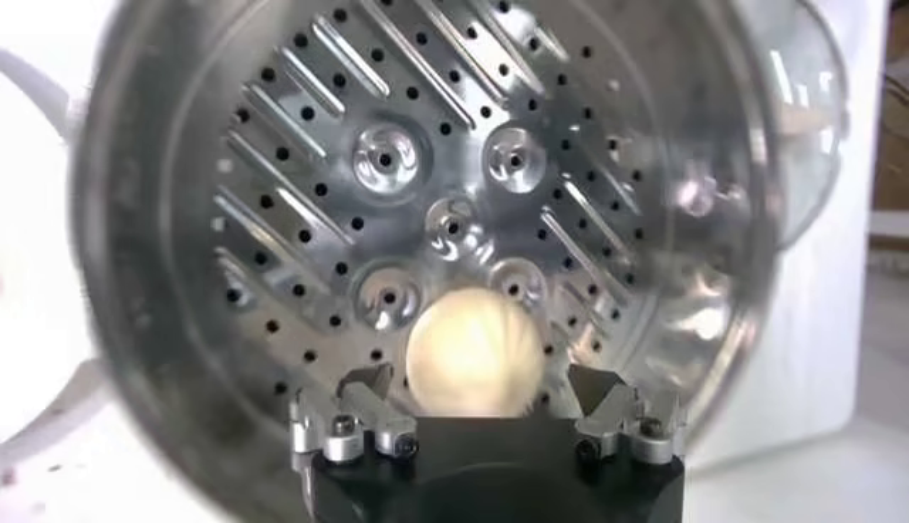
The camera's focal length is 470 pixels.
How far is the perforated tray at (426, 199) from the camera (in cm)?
25.6
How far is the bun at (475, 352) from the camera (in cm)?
24.5
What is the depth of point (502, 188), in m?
0.260
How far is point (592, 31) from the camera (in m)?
0.255
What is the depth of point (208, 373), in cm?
20.9
